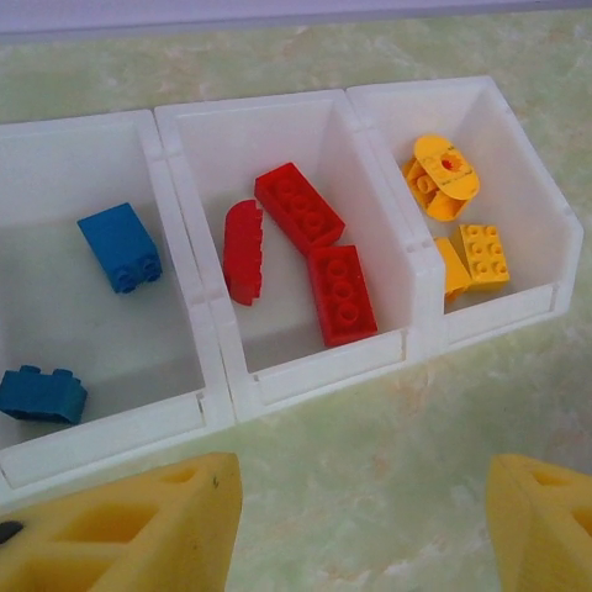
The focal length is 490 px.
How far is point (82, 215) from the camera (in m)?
0.319
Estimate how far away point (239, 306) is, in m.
0.321
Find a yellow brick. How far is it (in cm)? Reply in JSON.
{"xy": [476, 243], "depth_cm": 36.2}
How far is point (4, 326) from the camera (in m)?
0.280
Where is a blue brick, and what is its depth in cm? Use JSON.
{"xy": [117, 237], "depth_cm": 28.7}
